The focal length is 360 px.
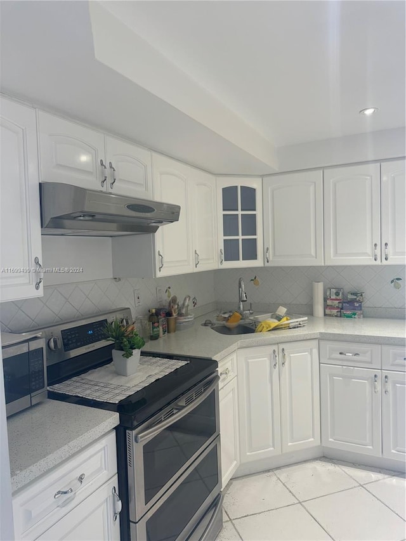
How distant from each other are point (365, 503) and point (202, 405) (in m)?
1.24

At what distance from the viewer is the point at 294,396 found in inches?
100.0

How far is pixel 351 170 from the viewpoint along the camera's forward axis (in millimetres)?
2699

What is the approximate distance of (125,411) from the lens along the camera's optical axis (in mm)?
1400

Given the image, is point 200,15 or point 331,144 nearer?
point 200,15

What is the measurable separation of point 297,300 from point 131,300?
1.56 m

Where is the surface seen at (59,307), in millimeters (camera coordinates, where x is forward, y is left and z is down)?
(1870, 745, 195)

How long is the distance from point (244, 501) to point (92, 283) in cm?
163

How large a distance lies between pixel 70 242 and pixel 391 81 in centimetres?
185

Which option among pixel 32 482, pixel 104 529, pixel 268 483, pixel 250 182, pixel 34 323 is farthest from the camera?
pixel 250 182

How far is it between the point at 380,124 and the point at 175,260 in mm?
1674

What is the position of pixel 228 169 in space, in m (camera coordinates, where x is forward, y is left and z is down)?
(2.70, -0.19, -0.76)

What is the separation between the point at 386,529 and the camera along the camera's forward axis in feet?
6.41

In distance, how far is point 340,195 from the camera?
2736 millimetres

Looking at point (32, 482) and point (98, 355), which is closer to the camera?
point (32, 482)

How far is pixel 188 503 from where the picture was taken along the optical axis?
1.69 m

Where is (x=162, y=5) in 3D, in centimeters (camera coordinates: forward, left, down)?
(118, 13, -87)

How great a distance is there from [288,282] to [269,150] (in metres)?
1.18

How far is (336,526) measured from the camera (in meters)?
1.99

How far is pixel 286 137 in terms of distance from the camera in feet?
8.61

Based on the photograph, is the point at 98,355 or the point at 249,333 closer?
the point at 98,355

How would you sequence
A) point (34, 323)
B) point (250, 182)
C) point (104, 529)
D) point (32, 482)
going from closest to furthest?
point (32, 482) < point (104, 529) < point (34, 323) < point (250, 182)

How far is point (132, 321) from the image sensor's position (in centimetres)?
229
